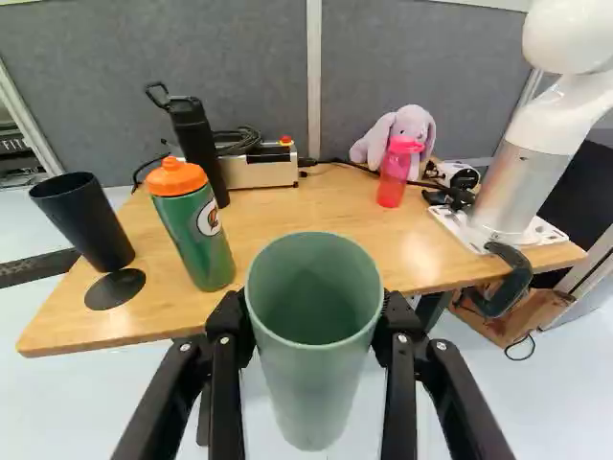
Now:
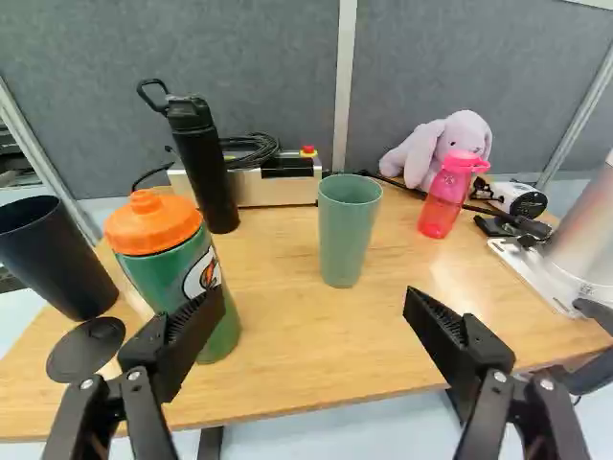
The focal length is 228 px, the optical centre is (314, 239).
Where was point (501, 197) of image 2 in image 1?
[443, 175]
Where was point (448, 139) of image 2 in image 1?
[398, 128]
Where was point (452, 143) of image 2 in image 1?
[401, 131]
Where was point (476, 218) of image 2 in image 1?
[423, 191]
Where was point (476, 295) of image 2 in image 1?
[414, 245]
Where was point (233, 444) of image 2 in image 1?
hidden
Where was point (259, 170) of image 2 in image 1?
[244, 156]
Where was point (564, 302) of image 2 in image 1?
[478, 245]
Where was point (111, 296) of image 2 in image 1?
[130, 255]
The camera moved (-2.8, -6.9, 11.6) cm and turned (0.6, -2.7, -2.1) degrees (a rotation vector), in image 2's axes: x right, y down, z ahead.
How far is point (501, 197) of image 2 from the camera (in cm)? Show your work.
Match in image 1: (443, 175)
Lens distortion: small
Without the rotation = (443, 175) rotated by (-0.6, 2.7, 2.1) degrees = (459, 181)
Parallax in x = 459 - 501 = -42 px
Pixels from centre = 459 - 314 = 145 px
Depth = (focal length * move right - pixels from centre * move ahead) / parallax = (228 * (-2.8) - 145 * 11.6) / (-42) = (-638.4 - 1682) / (-42) = -2320.4 / (-42) = 55.2 cm
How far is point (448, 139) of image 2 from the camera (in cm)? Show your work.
Match in image 1: (398, 128)
Lens distortion: small
Without the rotation = (398, 128) rotated by (-0.6, 2.7, 2.1) degrees = (414, 132)
Parallax in x = 414 - 448 = -34 px
Pixels from centre = 414 - 314 = 100 px
Depth = (focal length * move right - pixels from centre * move ahead) / parallax = (228 * (-2.8) - 100 * 11.6) / (-34) = (-638.4 - 1160) / (-34) = -1798.4 / (-34) = 52.9 cm
